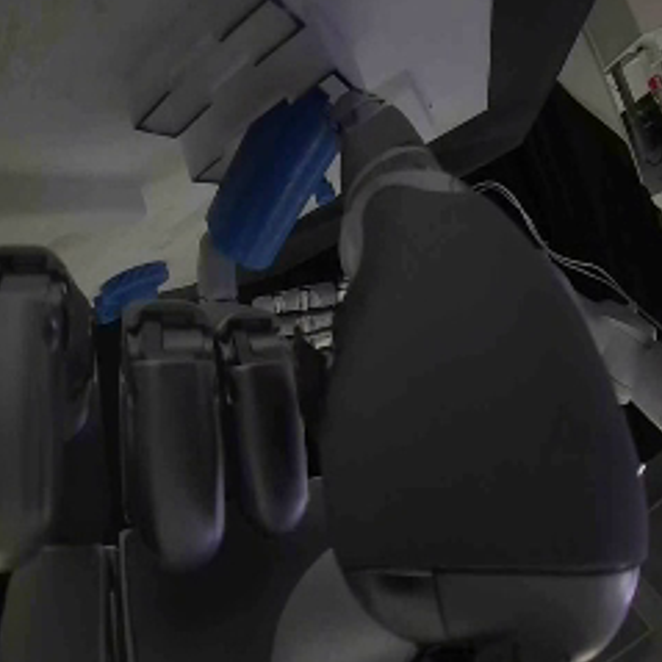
(1) I'd like the distance from the camera to point column 574, row 198.
Solution: 40.0 inches.
(2) For this image, determine the depth of point column 18, row 198.
Solution: 3.8 inches.
(3) Distance between point column 18, row 198 and point column 574, row 198 please
Solution: 51.8 inches.
(4) Which object has the greater depth, point column 477, row 81 or point column 353, row 31?
Solution: Point column 477, row 81.
(5) In terms of depth, which comes first from the camera: point column 247, row 101 or point column 610, row 211?
Solution: Point column 247, row 101.
(6) Distance of point column 353, row 31 relative to point column 247, row 101?
Solution: 1.8 inches.
